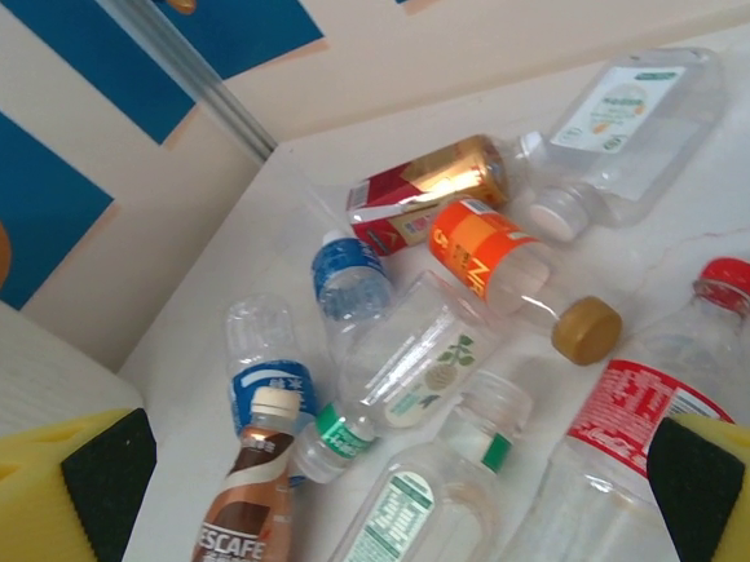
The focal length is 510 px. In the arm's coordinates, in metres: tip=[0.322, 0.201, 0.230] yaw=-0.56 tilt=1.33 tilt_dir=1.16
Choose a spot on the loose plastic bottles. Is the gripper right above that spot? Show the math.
Loose plastic bottles: pixel (473, 282)
Going straight down, the gripper lands: below the image
Offset right in the image ≈ -0.042 m
Offset up in the image ≈ 0.199 m
Image right, in the arm's axes = (cos(yaw), sin(yaw)) = (cos(-0.56), sin(-0.56)) = (0.847, -0.531)
Image up, in the arm's axes = (-sin(yaw), cos(yaw)) = (0.531, 0.847)
Move = offset right × image right + offset up × image up = -0.042 × (0.847, -0.531) + 0.199 × (0.531, 0.847) = (0.070, 0.191) m
Goal = tip + move = (0.322, 0.201) + (0.070, 0.191) = (0.392, 0.392) m
Length of the move = √(0.070² + 0.191²) = 0.203 m
Lined up (within 0.02 m)? 0.203 ≥ 0.02, so no
